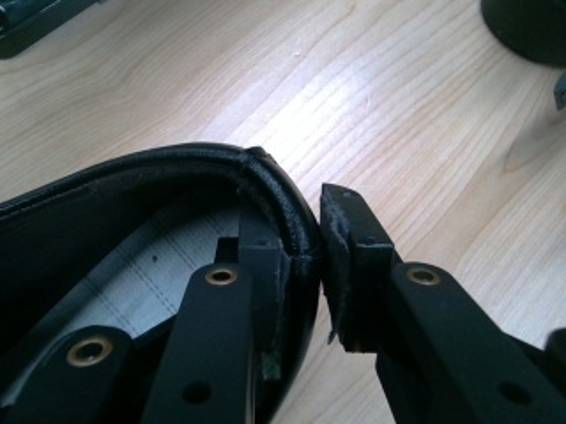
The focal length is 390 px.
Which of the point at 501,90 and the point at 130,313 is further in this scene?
the point at 501,90

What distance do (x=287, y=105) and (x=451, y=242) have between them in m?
0.112

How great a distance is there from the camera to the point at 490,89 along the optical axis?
0.232 m

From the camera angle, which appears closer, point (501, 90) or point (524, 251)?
point (524, 251)

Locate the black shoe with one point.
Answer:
(18, 246)

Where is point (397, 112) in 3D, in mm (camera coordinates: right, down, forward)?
(63, -56, 217)

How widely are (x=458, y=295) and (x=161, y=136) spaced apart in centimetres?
16.4

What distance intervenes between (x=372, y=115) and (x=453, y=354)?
177 millimetres

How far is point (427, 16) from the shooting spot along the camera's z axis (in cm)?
24.0

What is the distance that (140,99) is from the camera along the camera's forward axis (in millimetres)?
196

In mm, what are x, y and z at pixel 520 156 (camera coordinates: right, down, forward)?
(132, -31, 221)

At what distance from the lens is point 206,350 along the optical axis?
5.5cm

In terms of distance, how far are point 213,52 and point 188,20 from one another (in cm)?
2.5

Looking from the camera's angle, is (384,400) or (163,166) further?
(384,400)

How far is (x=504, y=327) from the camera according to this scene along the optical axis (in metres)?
0.193

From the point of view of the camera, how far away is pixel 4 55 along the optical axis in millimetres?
189

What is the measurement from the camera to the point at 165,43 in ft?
0.682

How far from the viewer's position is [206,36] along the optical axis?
0.699 feet
